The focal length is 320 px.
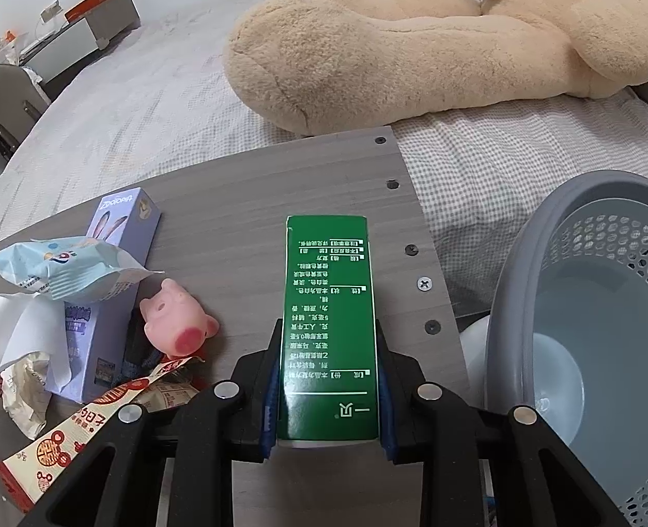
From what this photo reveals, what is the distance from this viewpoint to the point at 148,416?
66mm

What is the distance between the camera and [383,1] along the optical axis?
1.442ft

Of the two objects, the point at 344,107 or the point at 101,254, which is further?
the point at 344,107

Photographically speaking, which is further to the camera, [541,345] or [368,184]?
[541,345]

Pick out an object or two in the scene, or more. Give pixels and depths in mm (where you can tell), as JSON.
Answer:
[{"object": "grey basket", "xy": [634, 370]}, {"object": "green carton", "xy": [328, 325], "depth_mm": 97}]

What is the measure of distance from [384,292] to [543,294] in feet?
0.622

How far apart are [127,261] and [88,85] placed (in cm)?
116.3

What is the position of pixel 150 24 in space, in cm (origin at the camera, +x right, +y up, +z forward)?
(-89.1, 121.2, 108.8)

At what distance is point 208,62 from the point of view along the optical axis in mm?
596

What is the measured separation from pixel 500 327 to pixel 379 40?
1.045 ft

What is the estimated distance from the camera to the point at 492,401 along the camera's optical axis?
115 mm

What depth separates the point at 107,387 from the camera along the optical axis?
0.475ft

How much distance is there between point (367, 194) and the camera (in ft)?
0.656

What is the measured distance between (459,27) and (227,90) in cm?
40.3

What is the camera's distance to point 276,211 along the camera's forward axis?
20.4 centimetres

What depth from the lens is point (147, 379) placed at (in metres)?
0.117

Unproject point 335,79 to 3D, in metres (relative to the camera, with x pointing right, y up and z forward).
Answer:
(0.010, 0.176, 0.269)

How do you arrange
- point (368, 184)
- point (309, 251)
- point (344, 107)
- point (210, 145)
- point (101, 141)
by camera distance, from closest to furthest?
point (309, 251) < point (368, 184) < point (344, 107) < point (210, 145) < point (101, 141)
